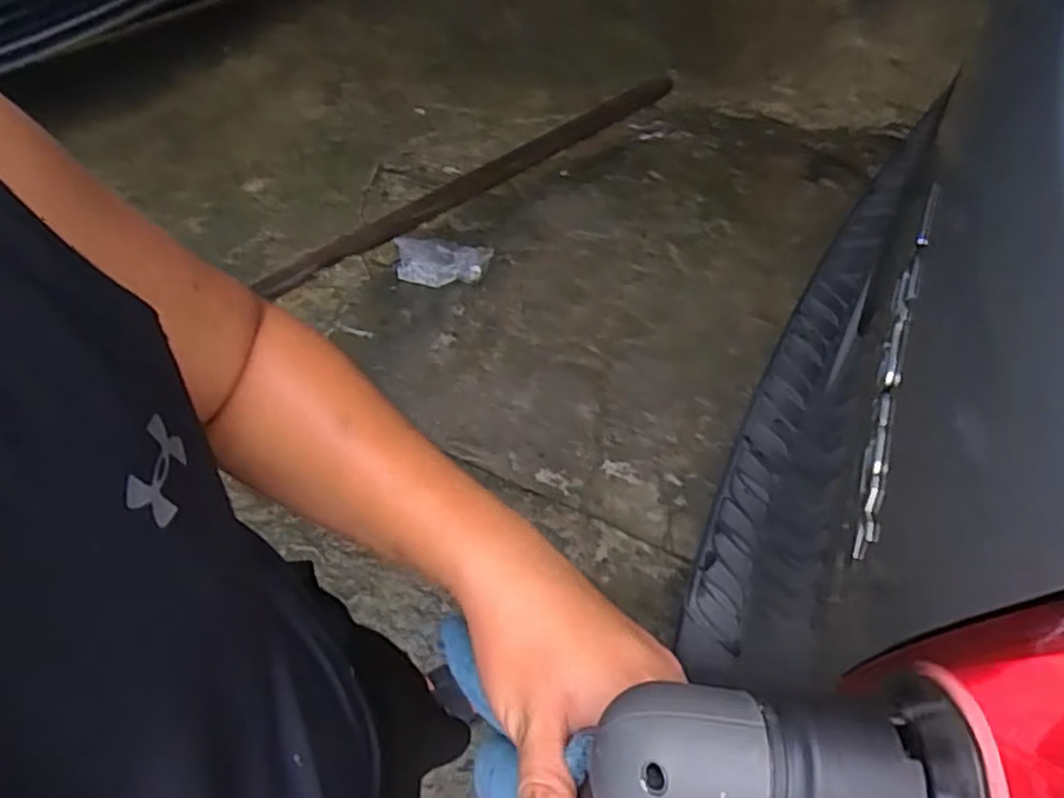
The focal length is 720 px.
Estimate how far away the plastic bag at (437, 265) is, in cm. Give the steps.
Edges: (395, 246), (494, 252)
Physical span ≈ 24.1 cm
Span in the image = √((494 - 395)² + (252 - 246)²) = 99 px
Distance from the camera = focal length · physical span / span in the image = 720 · 24.1 / 99 = 175.3 cm
